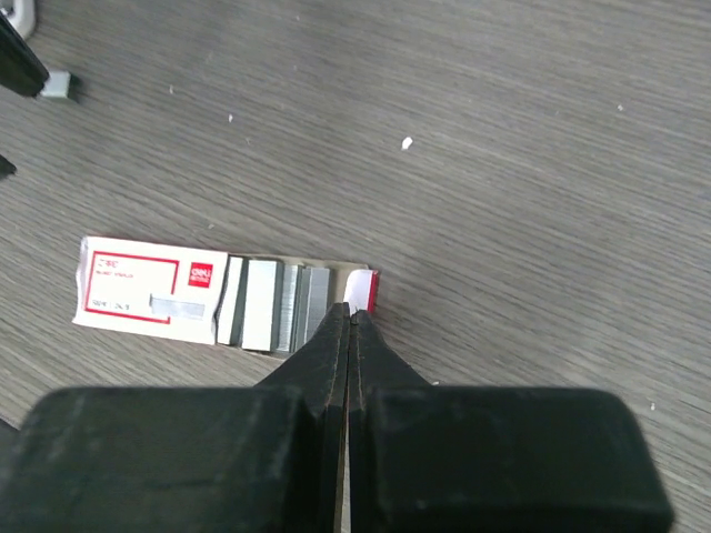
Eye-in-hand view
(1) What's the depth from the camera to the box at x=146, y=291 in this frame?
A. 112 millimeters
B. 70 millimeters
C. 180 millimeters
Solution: C
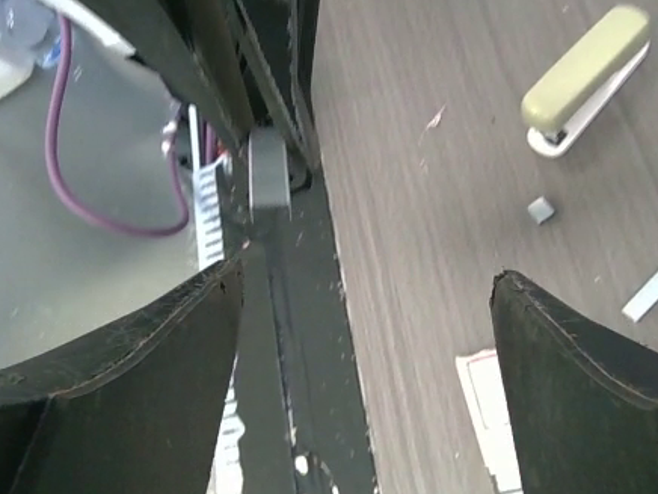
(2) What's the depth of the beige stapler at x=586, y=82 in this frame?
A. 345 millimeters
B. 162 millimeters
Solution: A
